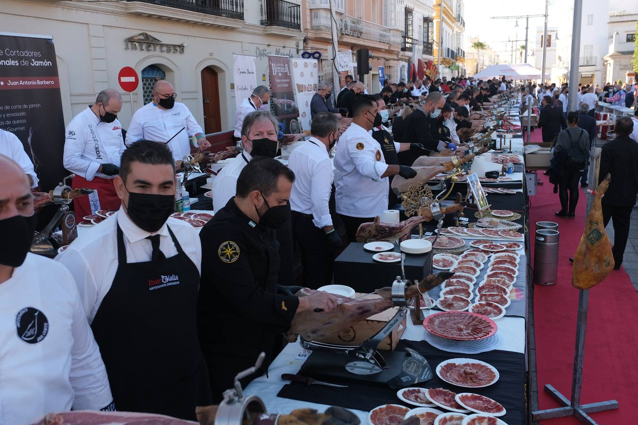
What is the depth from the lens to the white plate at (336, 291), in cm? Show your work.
Edge pixels: (319, 287), (355, 295)
Physical size across the line of sight ≈ 19.9 cm
Apparent size = √((355 - 319)² + (295 - 287)²) = 37 px
Focal length ≈ 520 px
Depth = focal length × physical size / apparent size = 520 × 19.9 / 37 = 279.7 cm
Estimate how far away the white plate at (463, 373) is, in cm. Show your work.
Edge pixels: (435, 371), (499, 376)
Physical size across the line of sight ≈ 30.8 cm
Apparent size = √((499 - 435)² + (376 - 371)²) = 64 px
Depth = focal length × physical size / apparent size = 520 × 30.8 / 64 = 250.2 cm
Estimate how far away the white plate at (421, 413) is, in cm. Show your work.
Edge pixels: (407, 412), (442, 413)
Physical size across the line of sight ≈ 14.3 cm
Apparent size = √((442 - 407)² + (413 - 412)²) = 35 px
Depth = focal length × physical size / apparent size = 520 × 14.3 / 35 = 212.5 cm
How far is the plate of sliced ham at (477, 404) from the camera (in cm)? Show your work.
Edge pixels: (455, 398), (506, 411)
Physical size across the line of sight ≈ 21.8 cm
Apparent size = √((506 - 455)² + (411 - 398)²) = 53 px
Depth = focal length × physical size / apparent size = 520 × 21.8 / 53 = 213.9 cm
